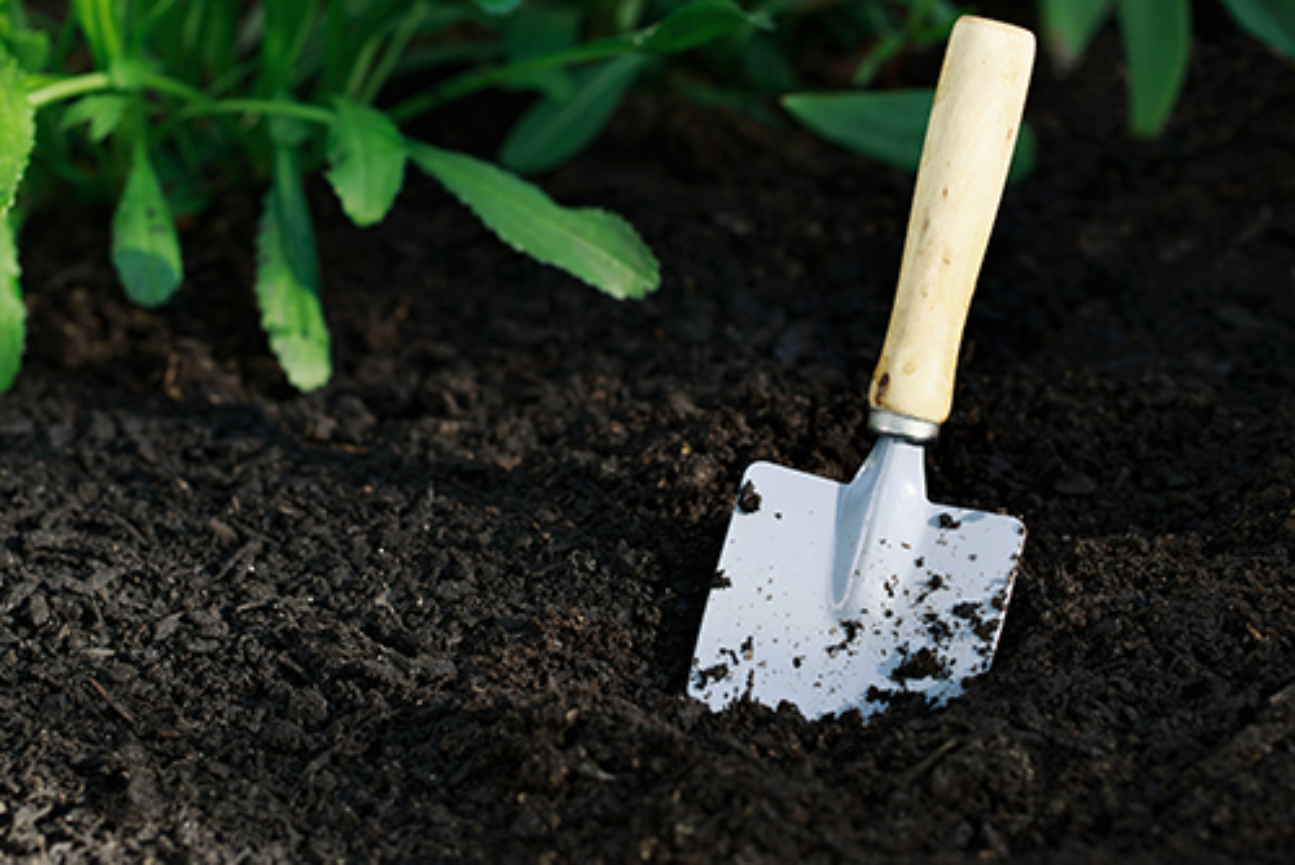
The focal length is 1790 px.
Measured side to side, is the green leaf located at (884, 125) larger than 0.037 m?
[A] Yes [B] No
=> B
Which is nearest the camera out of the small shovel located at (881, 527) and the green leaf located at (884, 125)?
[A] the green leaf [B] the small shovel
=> B
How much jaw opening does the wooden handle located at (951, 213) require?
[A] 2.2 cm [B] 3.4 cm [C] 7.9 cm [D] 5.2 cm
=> A
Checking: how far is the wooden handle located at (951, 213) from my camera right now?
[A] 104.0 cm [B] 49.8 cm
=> B
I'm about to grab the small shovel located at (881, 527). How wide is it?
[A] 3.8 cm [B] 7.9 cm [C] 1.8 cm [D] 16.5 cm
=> B
